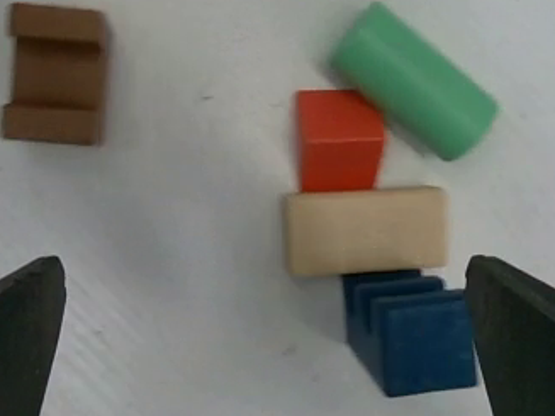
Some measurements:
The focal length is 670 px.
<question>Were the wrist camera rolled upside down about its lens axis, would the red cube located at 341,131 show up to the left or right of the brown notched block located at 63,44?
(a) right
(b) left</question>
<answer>b</answer>
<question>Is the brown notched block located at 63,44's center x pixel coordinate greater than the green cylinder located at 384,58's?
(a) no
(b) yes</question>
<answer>a</answer>
